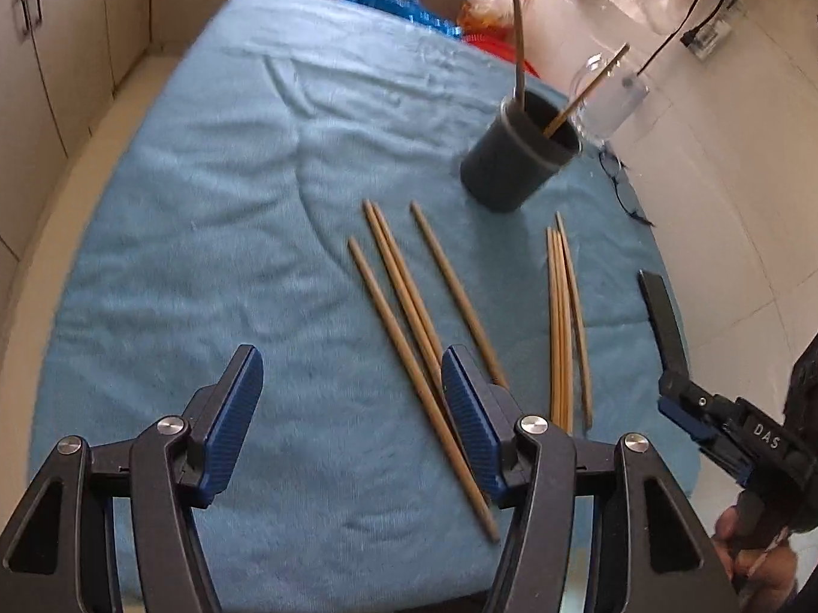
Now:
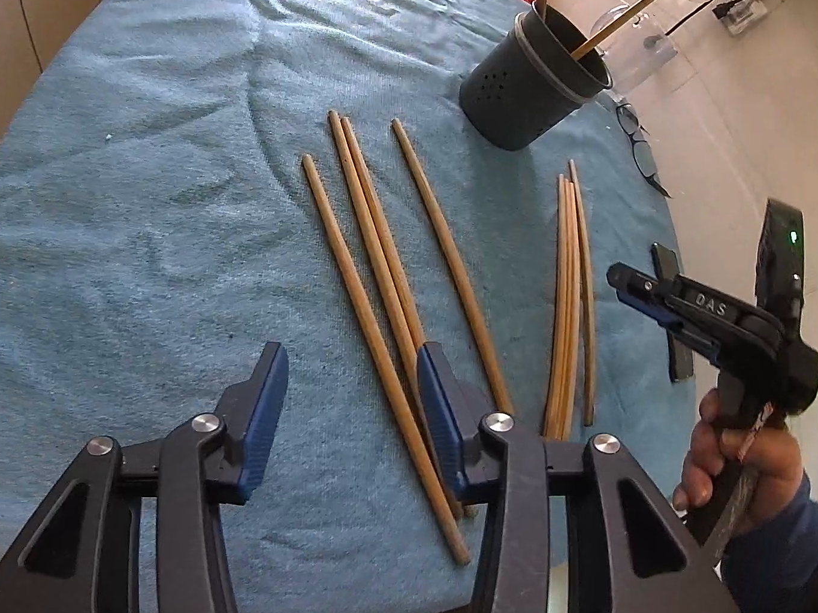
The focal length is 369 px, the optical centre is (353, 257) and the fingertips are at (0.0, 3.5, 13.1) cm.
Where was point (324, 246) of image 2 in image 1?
[370, 306]
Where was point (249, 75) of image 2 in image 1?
[296, 173]
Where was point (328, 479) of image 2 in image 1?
[389, 475]
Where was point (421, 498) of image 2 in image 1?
[458, 487]
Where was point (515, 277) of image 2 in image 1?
[516, 317]
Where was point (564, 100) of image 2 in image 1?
[543, 169]
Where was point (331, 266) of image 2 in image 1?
[377, 319]
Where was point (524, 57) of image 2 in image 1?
[509, 139]
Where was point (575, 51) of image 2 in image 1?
[548, 128]
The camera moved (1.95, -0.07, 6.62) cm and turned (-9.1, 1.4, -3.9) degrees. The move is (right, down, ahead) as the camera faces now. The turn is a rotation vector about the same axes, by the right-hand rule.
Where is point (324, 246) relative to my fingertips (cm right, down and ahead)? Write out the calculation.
In image 1: (370, 306)
Lens distortion: small
Corrected for the turn = (370, 306) rotated by (9.1, -1.4, 3.9) degrees = (360, 248)
Shift in x = 360 - 324 = 36 px
Pixels from centre = 360 - 353 = 7 px
Depth = (focal length * move right - pixels from centre * move ahead) / shift = (369 * 1.95 - 7 * 6.62) / 36 = (719.55 - 46.34) / 36 = 673.21 / 36 = 18.7 cm
Right of the camera = (x - centre x) * depth / focal length = (324 - 353) * 18.7 / 369 = -1.5 cm
Down from the camera = (y - centre y) * depth / focal length = (246 - 257) * 18.7 / 369 = -0.6 cm
Offset = (right, down, depth) - fingertips = (-1.5, -0.6, 18.7) - (0.0, 3.5, 13.1) = (-1.5, -4.1, 5.6) cm
Would the fingertips close on that exact spot? no
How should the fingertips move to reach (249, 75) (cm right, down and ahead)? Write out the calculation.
In image 1: (296, 173)
Lens distortion: too large to triangulate
Depth by eye ≈ 20.3 cm
Right of the camera ≈ -6.5 cm
Down from the camera ≈ -11.3 cm
Offset = (right, down, depth) - fingertips = (-6.5, -11.3, 20.3) - (0.0, 3.5, 13.1) = (-6.5, -14.8, 7.2) cm
Would the fingertips close on that exact spot? no
